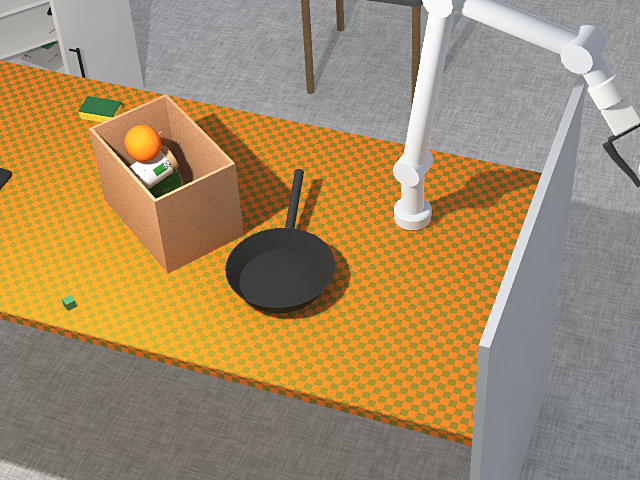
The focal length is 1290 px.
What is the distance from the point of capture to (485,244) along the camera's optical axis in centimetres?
289.0

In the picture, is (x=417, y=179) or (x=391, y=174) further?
(x=391, y=174)

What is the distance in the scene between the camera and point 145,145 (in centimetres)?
286.3

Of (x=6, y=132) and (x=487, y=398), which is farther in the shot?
(x=6, y=132)

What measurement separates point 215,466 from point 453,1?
1.56 meters

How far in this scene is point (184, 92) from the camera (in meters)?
4.60

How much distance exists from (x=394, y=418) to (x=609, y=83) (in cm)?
77.3

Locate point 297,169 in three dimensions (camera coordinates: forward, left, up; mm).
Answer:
(2982, 52, 163)

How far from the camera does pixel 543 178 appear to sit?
260.5 cm

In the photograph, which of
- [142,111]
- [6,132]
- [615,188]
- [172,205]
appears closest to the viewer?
[172,205]

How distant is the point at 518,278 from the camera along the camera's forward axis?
2.47m

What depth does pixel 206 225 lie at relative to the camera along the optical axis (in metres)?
2.85

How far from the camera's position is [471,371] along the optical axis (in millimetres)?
2637

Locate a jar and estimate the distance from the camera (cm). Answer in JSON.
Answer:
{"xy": [155, 168], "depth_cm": 292.2}

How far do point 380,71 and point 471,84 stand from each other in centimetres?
33.1

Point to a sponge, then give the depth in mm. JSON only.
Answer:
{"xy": [99, 109], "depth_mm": 3241}

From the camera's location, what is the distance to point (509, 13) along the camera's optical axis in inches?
96.47

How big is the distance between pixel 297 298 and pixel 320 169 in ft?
1.38

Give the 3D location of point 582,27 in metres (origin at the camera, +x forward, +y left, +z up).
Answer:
(2.464, -0.500, 0.405)
